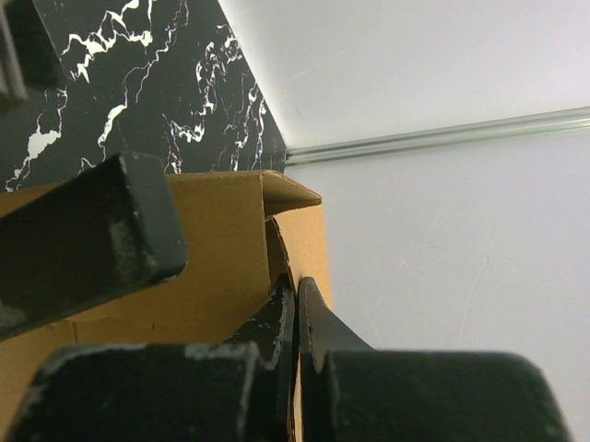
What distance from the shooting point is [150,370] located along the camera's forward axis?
3.2 centimetres

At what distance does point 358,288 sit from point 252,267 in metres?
0.480

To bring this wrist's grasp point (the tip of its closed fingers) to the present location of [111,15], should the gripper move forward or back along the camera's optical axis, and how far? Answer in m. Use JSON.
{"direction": "forward", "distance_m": 0.140}

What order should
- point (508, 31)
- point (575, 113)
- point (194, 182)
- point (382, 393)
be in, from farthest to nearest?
point (575, 113) → point (508, 31) → point (194, 182) → point (382, 393)

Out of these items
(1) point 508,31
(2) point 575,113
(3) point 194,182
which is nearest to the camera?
(3) point 194,182

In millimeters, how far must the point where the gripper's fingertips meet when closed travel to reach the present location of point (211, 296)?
36

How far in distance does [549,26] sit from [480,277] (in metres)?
0.379

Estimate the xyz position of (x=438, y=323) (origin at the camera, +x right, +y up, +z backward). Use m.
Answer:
(0.204, -0.144, -0.525)

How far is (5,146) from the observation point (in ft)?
0.677

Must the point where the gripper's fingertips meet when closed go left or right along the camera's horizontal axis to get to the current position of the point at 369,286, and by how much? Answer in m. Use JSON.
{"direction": "right", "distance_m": 0.115}

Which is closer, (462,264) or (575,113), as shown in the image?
(462,264)

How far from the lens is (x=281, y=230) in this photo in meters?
0.130

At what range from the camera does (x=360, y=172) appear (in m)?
0.696

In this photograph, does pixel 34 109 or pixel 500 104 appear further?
pixel 500 104

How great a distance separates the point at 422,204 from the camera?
62.6 cm

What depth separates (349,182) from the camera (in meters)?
0.692

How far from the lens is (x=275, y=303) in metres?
0.099

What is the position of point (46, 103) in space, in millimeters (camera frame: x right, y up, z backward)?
(-164, 79, -232)

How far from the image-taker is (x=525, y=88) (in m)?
0.616

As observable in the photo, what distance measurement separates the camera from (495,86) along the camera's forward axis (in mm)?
615

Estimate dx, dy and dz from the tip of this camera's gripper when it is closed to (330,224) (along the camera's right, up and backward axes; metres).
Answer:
(0.060, 0.021, -0.510)

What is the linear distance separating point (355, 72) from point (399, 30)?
9.8cm

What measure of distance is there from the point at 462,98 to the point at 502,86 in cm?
6.5

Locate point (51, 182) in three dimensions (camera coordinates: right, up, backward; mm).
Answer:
(-161, 27, -232)

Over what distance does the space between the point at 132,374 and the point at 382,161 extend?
69.8cm

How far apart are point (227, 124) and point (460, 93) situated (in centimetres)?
42.8

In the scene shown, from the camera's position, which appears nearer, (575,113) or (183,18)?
(183,18)
